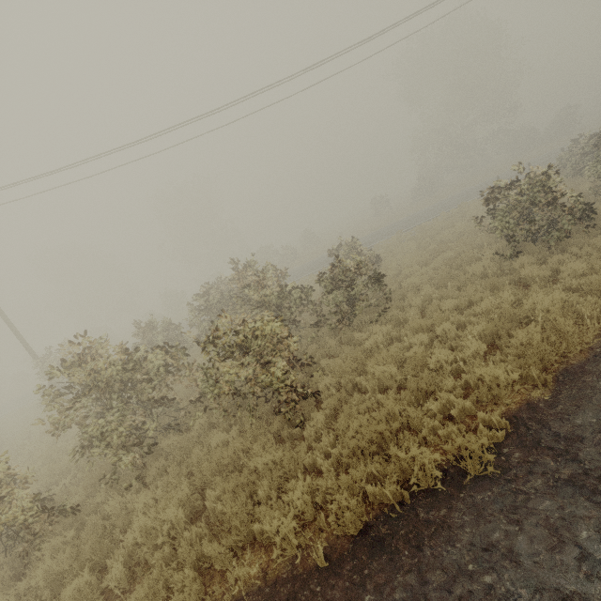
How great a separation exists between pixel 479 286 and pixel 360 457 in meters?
6.21

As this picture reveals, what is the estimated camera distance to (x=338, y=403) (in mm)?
6520

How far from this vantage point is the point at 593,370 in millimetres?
5078

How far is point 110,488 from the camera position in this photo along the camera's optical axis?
7188 millimetres

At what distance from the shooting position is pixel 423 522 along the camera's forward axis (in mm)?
4035

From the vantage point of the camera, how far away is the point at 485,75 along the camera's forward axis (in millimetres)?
34688

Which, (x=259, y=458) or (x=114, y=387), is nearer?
(x=259, y=458)

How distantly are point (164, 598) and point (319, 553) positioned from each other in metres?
2.66

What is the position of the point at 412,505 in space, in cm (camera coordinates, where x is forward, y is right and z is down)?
(430, 160, 293)

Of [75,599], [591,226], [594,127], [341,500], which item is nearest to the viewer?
[341,500]

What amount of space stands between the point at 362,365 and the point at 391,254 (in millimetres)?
10702

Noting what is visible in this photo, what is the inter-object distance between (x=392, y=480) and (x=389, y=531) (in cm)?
63

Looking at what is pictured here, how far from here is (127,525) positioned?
6.07m

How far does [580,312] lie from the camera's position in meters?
6.09

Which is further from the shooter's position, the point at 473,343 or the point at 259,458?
the point at 473,343

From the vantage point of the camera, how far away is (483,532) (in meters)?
3.67

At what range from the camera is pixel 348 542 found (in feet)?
13.8

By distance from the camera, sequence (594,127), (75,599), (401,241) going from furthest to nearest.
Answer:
(594,127)
(401,241)
(75,599)

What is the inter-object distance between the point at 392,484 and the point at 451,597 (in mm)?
1349

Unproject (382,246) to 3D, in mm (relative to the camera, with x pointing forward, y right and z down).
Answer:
(20016, 5473, -3597)

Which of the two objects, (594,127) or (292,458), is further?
(594,127)

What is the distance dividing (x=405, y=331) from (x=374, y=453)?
4.07m

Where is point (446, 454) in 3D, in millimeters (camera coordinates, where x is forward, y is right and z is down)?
(4781, 2323, 2458)
